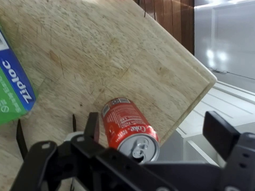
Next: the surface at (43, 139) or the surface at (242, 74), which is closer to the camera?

Should be the surface at (43, 139).

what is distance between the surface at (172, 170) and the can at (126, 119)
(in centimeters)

Estimated: 16.0 centimeters.

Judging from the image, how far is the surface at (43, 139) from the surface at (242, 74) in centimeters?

Best guess: 100.1 centimeters.

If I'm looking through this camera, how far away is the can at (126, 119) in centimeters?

Roughly 25.1 centimeters.

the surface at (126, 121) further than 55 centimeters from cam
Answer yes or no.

No.

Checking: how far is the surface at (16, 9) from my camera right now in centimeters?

Close to 26.0 centimeters.

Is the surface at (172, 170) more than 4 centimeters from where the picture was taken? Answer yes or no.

Yes.

